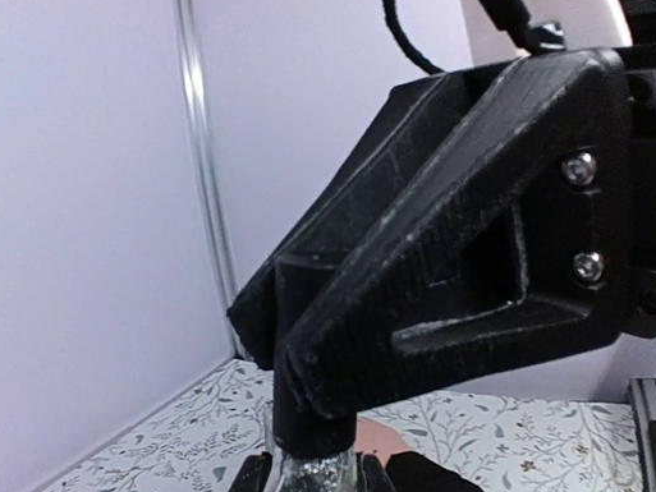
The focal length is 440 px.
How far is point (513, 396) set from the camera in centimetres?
62.7

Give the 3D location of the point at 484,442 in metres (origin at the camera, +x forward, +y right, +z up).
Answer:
(0.493, 0.201, -0.249)

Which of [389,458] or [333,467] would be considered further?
[389,458]

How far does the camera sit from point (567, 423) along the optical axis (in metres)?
0.49

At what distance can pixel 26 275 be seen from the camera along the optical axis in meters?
0.49

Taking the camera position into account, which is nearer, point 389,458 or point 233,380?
point 389,458

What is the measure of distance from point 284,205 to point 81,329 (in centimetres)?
39.3

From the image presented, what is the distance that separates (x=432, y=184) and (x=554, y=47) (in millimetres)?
68

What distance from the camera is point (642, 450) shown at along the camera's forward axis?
15.53 inches

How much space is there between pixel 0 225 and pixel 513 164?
0.60 m

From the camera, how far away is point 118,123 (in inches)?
24.75

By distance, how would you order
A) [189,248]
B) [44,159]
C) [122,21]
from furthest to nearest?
[189,248], [122,21], [44,159]

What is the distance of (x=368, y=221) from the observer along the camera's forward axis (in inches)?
3.31

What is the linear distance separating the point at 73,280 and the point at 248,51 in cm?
47.5

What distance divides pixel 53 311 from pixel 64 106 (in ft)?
0.98

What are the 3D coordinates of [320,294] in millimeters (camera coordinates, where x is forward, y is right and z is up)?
(68, -1, -8)

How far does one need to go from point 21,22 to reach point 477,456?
0.84 metres

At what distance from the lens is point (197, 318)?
78.9cm

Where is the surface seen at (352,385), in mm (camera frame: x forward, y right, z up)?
(66, 4, -22)

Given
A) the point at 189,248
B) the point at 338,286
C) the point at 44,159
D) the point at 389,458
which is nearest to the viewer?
the point at 338,286

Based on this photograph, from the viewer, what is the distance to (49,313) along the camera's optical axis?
0.52 metres

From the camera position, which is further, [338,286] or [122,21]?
[122,21]

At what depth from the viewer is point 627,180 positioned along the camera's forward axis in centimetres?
7.5
